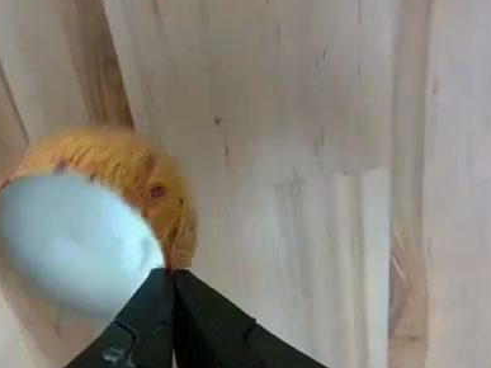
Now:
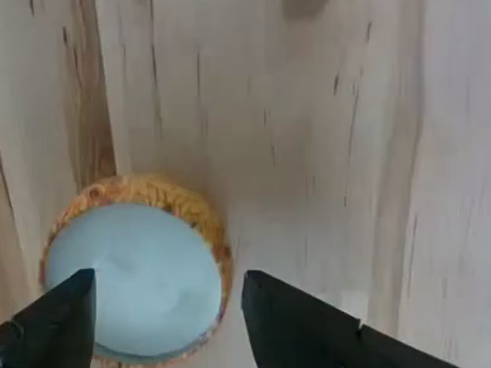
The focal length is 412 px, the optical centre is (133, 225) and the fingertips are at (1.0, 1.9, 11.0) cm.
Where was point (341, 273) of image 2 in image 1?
[360, 156]
